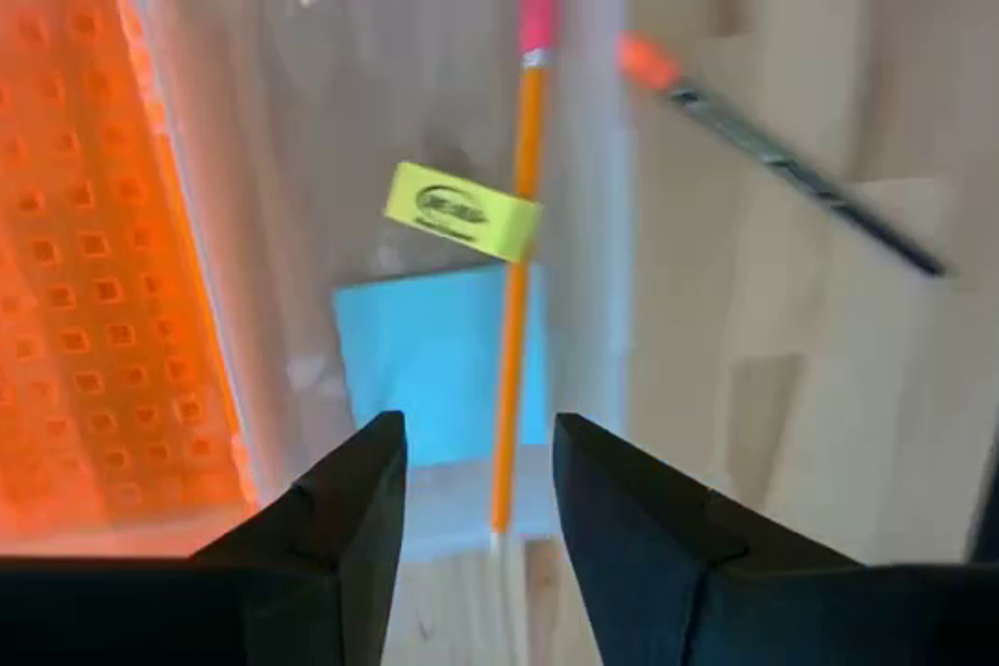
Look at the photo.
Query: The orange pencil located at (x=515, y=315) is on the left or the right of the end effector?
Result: Should be right.
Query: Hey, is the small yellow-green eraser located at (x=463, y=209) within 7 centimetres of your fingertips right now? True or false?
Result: false
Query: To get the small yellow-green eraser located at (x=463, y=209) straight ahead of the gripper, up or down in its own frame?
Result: It's up.
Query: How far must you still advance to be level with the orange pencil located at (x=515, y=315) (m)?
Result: Something like 0.111 metres.
